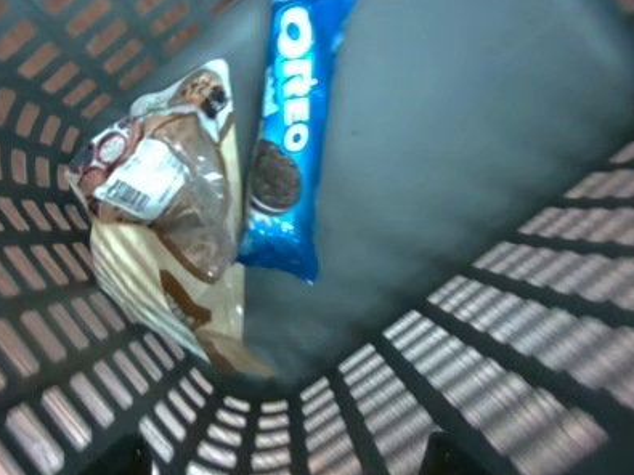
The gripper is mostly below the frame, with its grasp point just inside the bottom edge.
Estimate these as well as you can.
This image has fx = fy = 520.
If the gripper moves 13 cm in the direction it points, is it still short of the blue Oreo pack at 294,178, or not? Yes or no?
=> Yes.
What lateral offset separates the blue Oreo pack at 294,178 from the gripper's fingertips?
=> Right 1.1 cm.
